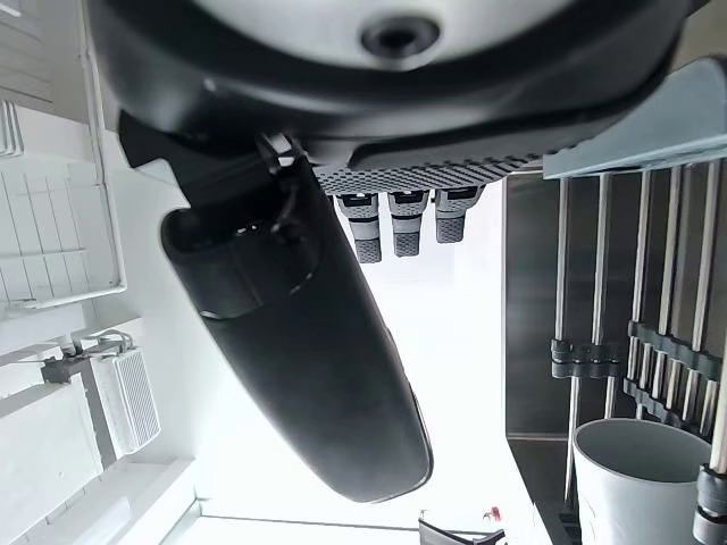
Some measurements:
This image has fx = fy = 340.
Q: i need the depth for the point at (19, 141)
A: 46.6 in
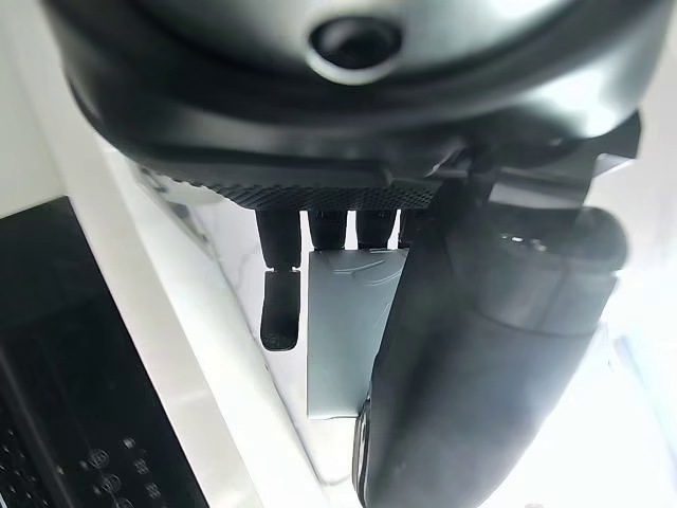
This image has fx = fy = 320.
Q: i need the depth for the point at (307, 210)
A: 4.6 in
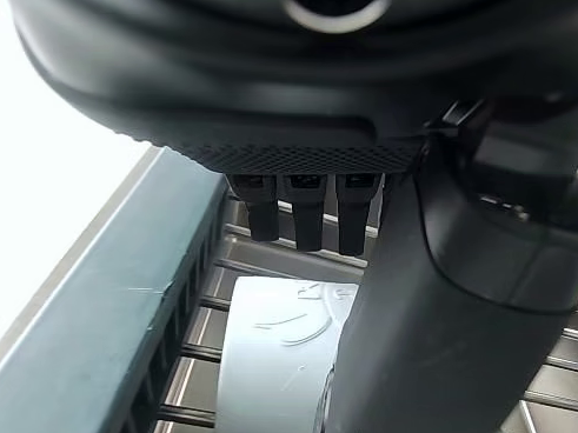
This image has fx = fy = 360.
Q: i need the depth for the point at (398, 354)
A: 2.5 in
